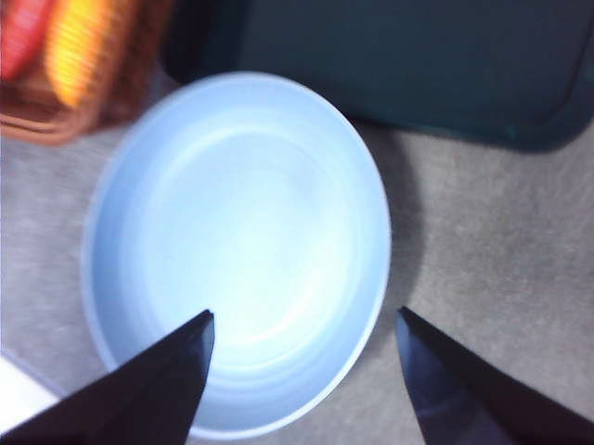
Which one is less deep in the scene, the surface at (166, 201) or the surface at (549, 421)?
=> I'd say the surface at (549, 421).
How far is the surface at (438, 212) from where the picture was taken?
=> The camera is 21.0 centimeters from the surface at (438, 212).
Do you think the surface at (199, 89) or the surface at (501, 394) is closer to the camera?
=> The surface at (501, 394) is the nearer one.
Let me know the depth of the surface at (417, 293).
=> The depth is 20.9 centimeters.
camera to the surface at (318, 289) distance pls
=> I'd say 23.0 centimeters.
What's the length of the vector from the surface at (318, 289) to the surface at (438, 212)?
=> Approximately 7.5 centimeters.
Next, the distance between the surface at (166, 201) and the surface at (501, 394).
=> About 24.5 centimeters.
